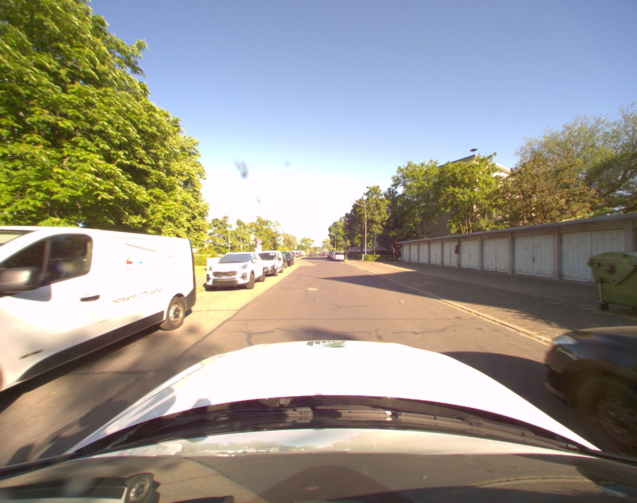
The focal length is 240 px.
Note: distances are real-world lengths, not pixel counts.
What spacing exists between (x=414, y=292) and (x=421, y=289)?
911mm

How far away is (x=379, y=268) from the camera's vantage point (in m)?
22.7

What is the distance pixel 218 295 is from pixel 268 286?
8.49 ft

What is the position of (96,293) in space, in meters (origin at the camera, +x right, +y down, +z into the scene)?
(-2.97, 0.57, 3.13)

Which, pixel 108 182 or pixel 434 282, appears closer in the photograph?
pixel 108 182

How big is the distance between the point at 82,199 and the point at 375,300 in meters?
9.19

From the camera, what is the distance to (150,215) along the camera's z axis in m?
9.83

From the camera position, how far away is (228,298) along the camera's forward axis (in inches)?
320

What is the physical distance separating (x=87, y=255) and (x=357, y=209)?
35.8 metres

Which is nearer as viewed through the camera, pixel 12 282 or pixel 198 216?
pixel 12 282

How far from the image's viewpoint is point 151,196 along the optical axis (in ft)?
33.2

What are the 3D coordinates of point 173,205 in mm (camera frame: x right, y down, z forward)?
(-6287, -1856, 10021)

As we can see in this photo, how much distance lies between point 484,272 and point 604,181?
20449 mm

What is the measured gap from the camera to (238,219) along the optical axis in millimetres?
54899

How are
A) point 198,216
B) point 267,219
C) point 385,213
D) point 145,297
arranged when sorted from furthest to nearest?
point 267,219 → point 385,213 → point 198,216 → point 145,297

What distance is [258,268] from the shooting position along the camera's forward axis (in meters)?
12.0

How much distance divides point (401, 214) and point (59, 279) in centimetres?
4388

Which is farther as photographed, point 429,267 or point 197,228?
point 197,228

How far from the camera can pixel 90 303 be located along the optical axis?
3.10 meters

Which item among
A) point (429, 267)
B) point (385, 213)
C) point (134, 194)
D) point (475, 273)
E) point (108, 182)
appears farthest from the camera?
point (385, 213)

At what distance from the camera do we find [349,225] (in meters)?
41.1

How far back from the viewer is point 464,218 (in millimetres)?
33617

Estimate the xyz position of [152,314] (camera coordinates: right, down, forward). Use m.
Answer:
(-3.04, 1.14, 4.26)
